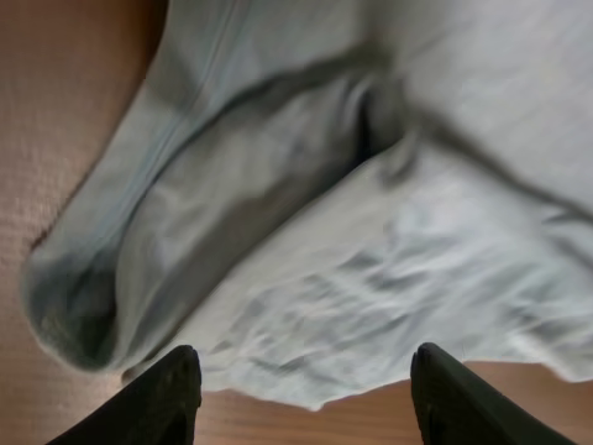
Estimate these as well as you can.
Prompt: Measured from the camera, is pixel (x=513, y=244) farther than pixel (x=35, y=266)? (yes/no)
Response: yes

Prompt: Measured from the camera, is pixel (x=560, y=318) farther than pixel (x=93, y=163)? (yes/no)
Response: yes

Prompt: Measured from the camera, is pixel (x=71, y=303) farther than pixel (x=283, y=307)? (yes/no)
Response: no

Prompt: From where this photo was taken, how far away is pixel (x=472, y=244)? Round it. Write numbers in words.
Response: twenty centimetres

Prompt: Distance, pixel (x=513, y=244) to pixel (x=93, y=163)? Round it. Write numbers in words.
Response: twenty centimetres

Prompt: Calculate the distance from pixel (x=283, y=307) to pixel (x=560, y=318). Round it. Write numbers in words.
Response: nineteen centimetres

